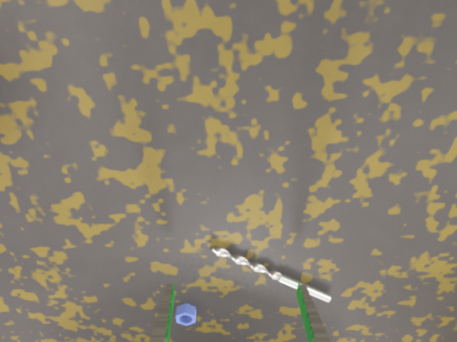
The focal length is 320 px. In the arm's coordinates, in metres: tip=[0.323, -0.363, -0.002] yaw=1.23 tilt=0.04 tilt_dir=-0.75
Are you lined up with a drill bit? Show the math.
Drill bit: at (271, 273)
Going straight down, the gripper lands at: (234, 262)
Gap right in the picture ≈ 0.017 m
Gap up in the picture ≈ -0.003 m
Picture right, in the arm's axes = (cos(yaw), sin(yaw)) = (cos(1.23), sin(1.23)) = (0.334, 0.942)
Picture up, in the arm's axes = (-sin(yaw), cos(yaw)) = (-0.942, 0.334)
Move = gap right × picture right + gap up × picture up = 0.017 × (0.334, 0.942) + (-0.003) × (-0.942, 0.334) = (0.009, 0.015) m
Target = tip + move = (0.323, -0.363) + (0.009, 0.015) = (0.332, -0.348) m
Distance to move = √(0.009² + 0.015²) = 0.017 m
Lined up (within 0.02 m)? 0.017 < 0.02, so yes
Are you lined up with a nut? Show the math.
Nut: at (186, 314)
Going straight down, the gripper lands at: (234, 262)
Gap right in the picture ≈ -0.023 m
Gap up in the picture ≈ -0.031 m
Picture right, in the arm's axes = (cos(yaw), sin(yaw)) = (cos(1.23), sin(1.23)) = (0.334, 0.942)
Picture up, in the arm's axes = (-sin(yaw), cos(yaw)) = (-0.942, 0.334)
Move = gap right × picture right + gap up × picture up = -0.023 × (0.334, 0.942) + (-0.031) × (-0.942, 0.334) = (0.022, -0.032) m
Target = tip + move = (0.323, -0.363) + (0.022, -0.032) = (0.345, -0.395) m
Distance to move = √(0.022² + (-0.032)²) = 0.039 m
Lined up (within 0.02 m)? 0.039 ≥ 0.02, so no
